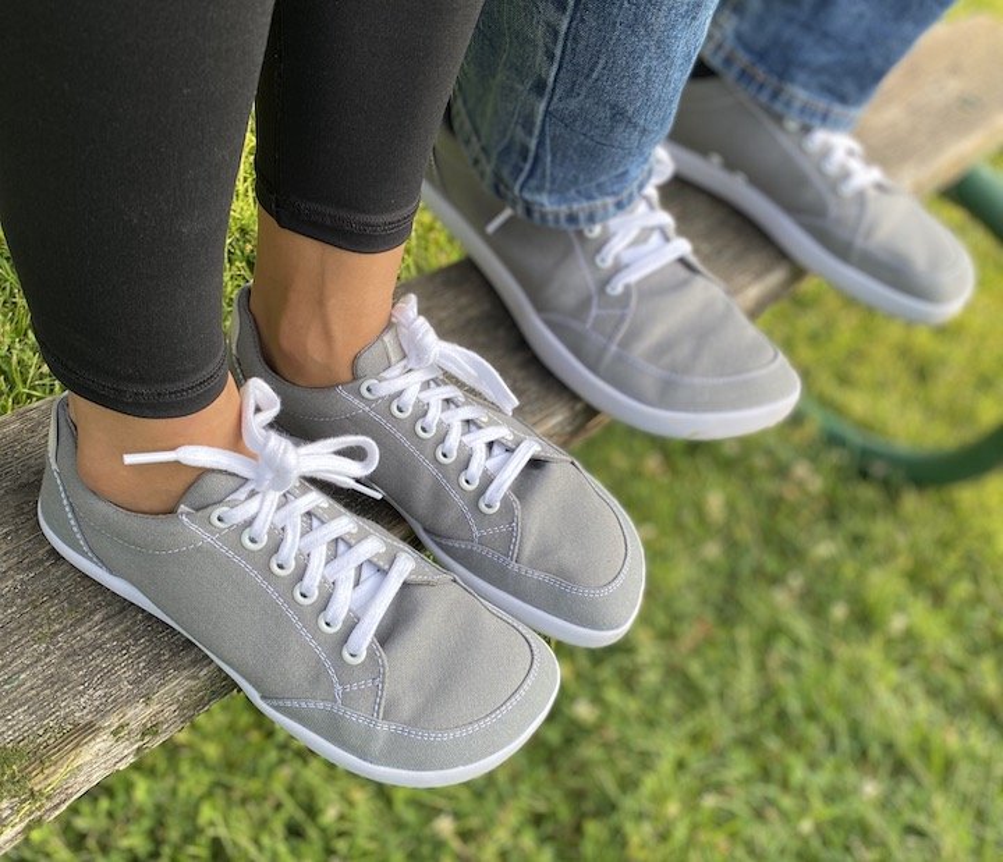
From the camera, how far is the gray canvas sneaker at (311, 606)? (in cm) Approx. 67.7cm.
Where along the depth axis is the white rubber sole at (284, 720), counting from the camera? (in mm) Approx. 679mm.
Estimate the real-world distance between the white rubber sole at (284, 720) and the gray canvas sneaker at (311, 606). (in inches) Approx. 1.9in.
